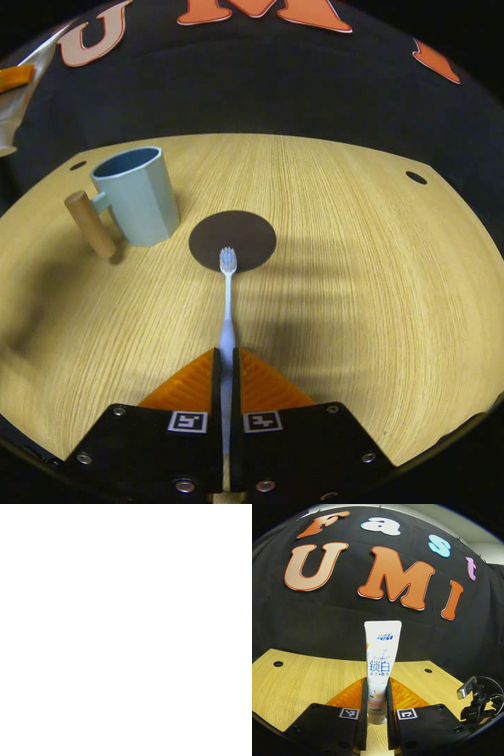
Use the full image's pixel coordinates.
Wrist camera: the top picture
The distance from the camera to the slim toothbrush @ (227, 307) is 0.164 m.
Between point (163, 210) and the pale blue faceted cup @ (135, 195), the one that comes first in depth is the pale blue faceted cup @ (135, 195).
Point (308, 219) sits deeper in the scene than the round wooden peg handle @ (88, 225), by 0.095 m.
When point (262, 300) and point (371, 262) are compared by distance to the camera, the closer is point (262, 300).
